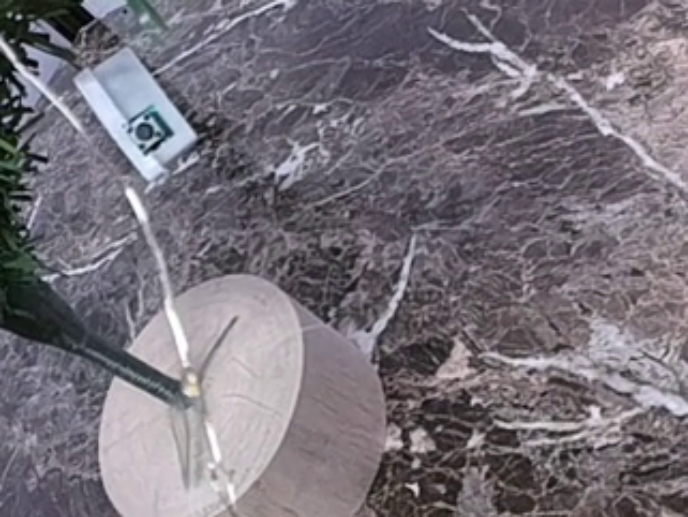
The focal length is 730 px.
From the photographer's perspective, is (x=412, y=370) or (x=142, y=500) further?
(x=412, y=370)

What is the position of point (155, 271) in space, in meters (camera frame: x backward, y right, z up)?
(-0.380, -0.100, -0.007)

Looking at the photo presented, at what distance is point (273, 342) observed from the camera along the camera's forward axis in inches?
8.96

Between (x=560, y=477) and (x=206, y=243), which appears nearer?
(x=560, y=477)

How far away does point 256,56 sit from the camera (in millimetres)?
440

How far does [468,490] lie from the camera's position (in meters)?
0.218

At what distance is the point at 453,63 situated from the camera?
1.078ft

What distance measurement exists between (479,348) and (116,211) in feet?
0.914

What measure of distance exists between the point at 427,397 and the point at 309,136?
6.53 inches

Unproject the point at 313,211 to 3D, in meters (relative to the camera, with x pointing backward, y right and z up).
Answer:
(-0.330, -0.013, 0.021)

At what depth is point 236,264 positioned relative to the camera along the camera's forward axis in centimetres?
34.2

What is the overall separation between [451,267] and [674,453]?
0.362 feet

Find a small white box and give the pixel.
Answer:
(133, 116)

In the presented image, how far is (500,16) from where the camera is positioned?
1.067 feet

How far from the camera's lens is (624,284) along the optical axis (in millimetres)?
223

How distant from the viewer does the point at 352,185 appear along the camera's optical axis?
32.4 centimetres

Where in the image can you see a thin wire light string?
[198, 402]

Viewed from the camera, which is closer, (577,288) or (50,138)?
(577,288)

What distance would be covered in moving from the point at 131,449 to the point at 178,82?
1.026 feet
